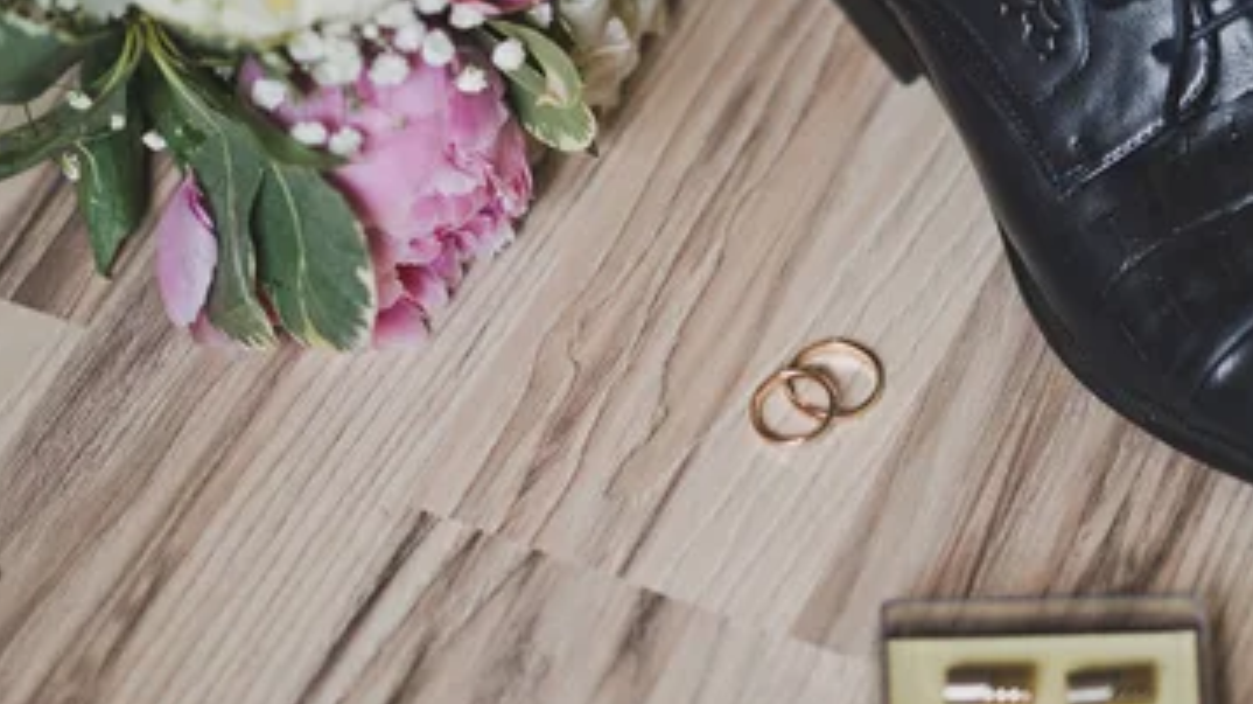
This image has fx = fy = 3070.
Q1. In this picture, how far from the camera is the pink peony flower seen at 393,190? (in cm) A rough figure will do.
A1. 75

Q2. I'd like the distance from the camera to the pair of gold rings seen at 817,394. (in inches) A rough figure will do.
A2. 31

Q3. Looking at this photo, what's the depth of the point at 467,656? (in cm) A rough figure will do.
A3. 76

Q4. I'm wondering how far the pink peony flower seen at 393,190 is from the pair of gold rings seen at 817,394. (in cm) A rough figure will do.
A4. 12

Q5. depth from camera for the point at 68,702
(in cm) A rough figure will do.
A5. 77

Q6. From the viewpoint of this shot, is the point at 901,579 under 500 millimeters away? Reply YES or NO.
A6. NO

